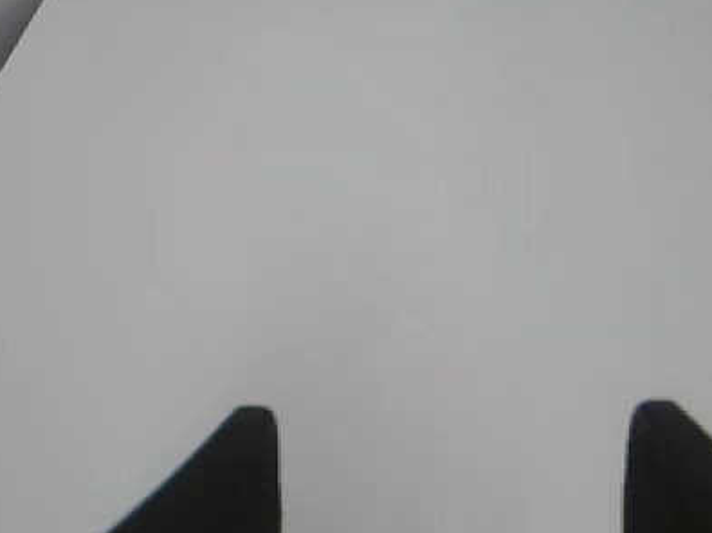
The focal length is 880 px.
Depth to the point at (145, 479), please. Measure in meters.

about 0.413 meters

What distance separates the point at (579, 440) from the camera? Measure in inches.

about 16.1 inches

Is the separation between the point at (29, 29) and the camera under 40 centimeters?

no

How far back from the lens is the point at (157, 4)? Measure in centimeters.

about 68.3 centimeters

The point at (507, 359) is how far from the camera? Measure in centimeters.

about 44.2 centimeters

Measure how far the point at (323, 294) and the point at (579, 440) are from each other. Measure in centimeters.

about 15.3 centimeters

